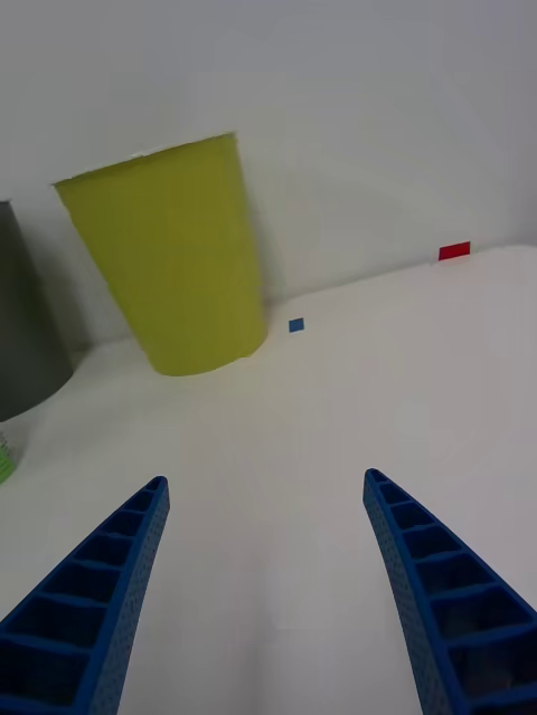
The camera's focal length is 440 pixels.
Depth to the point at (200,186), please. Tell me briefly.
I'd say 40.8 centimetres.
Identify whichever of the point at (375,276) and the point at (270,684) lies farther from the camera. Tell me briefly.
I think the point at (375,276).
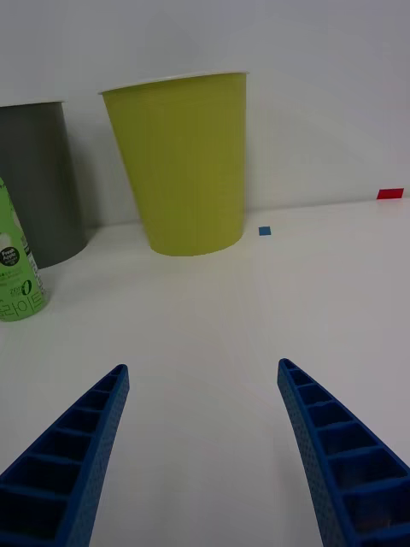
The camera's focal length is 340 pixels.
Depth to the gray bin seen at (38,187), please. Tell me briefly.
I'd say 47.2 centimetres.
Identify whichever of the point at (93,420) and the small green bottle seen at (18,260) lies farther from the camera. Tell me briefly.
I think the small green bottle seen at (18,260).
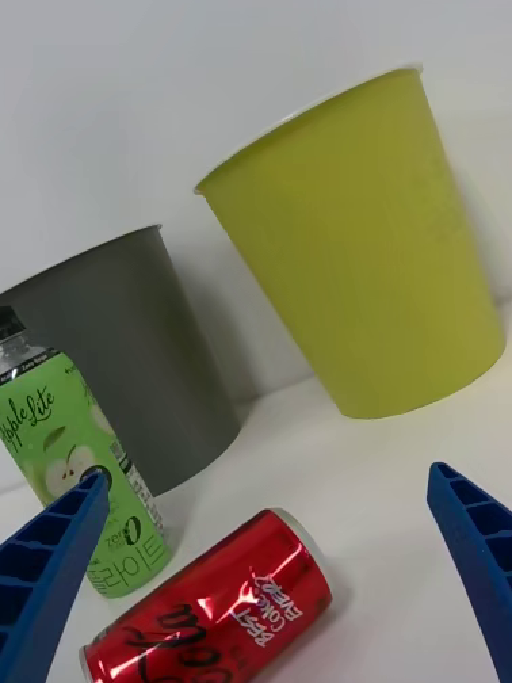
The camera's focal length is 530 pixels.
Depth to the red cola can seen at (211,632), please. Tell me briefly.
I'd say 22.0 centimetres.
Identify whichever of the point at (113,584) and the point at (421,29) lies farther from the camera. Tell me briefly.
I think the point at (421,29).
